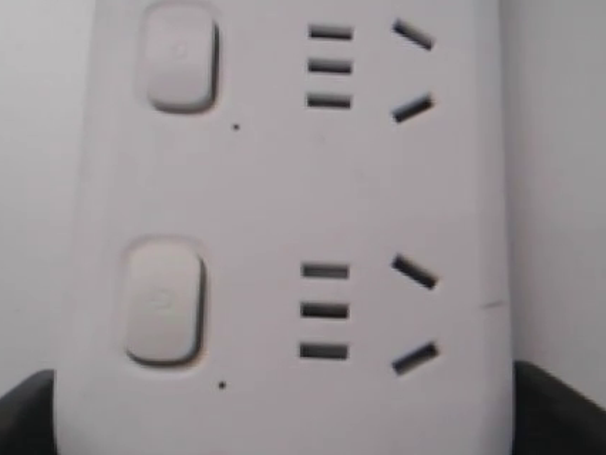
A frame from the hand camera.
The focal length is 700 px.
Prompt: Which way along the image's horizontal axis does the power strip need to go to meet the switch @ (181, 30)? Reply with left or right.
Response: left

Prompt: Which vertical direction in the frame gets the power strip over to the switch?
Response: up

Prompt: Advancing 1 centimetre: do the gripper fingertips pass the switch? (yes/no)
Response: no

